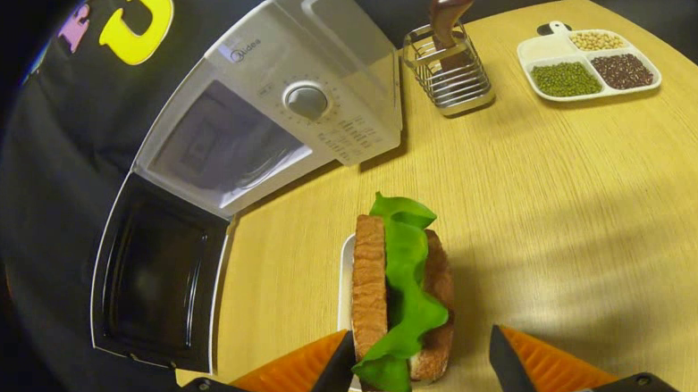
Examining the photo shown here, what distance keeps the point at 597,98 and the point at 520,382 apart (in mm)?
298

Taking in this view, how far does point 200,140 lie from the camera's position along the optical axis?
37.6cm

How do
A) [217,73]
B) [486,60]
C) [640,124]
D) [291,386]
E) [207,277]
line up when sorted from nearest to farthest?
[291,386] → [640,124] → [217,73] → [486,60] → [207,277]

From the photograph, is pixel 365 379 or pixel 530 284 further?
pixel 530 284

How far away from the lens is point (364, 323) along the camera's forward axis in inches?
4.49

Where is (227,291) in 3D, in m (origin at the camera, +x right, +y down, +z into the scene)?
(-0.240, 0.193, 0.477)

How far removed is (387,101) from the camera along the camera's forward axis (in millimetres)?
326

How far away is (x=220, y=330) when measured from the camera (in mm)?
444

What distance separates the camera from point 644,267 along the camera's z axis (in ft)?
0.365

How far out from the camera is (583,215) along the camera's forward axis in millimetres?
165

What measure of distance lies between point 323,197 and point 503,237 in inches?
10.11

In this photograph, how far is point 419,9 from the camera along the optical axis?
42.4cm

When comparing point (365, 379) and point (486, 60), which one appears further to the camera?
point (486, 60)

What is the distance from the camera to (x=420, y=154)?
318 mm

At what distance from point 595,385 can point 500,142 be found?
257 mm

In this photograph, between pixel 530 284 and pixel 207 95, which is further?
pixel 207 95

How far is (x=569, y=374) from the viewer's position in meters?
0.062

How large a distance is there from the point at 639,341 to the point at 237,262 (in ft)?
1.867

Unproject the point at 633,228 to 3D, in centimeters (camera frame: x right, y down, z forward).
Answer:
(20.5, 2.4, 13.0)

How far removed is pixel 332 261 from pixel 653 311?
324mm

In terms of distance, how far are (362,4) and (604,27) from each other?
1.400 feet

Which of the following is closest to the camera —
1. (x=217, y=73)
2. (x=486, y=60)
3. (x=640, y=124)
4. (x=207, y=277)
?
(x=640, y=124)

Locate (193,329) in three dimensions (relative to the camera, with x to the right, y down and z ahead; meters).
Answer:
(-0.306, 0.260, 0.414)
